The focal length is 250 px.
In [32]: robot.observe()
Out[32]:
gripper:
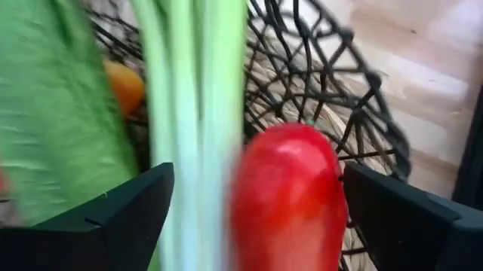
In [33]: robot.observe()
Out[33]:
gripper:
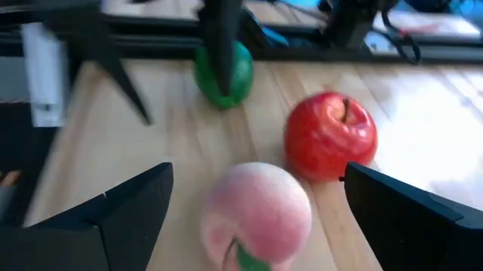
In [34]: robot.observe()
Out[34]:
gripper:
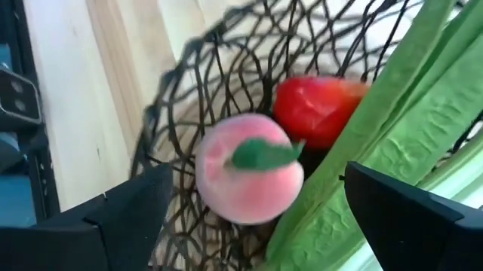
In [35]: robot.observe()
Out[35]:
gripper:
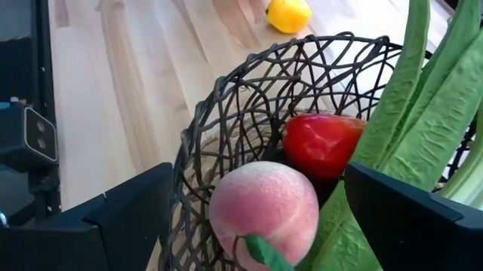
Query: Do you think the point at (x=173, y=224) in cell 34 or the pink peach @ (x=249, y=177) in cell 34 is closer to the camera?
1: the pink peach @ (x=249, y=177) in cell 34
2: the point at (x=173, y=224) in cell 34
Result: 1
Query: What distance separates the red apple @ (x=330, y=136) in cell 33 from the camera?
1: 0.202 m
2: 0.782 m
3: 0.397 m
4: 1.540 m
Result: 1
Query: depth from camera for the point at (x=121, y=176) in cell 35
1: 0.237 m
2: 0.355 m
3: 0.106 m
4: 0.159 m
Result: 1
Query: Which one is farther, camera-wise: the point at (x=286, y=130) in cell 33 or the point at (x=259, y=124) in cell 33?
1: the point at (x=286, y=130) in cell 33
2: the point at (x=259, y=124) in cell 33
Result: 2
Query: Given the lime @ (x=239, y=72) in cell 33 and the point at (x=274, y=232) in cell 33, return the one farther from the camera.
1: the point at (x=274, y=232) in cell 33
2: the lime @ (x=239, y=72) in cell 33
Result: 2
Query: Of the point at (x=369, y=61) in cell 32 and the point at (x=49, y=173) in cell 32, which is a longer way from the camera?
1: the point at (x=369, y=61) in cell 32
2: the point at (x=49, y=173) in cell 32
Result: 1
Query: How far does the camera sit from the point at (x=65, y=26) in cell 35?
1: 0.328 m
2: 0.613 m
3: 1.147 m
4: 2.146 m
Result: 1
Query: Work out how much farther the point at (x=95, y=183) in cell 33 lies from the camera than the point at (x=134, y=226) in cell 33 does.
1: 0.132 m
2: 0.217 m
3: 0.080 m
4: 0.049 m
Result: 1
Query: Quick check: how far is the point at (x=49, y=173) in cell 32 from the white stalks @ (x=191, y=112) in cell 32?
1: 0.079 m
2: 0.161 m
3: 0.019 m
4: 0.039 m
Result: 1
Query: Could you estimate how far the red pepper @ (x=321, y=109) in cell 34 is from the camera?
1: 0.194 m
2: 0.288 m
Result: 1
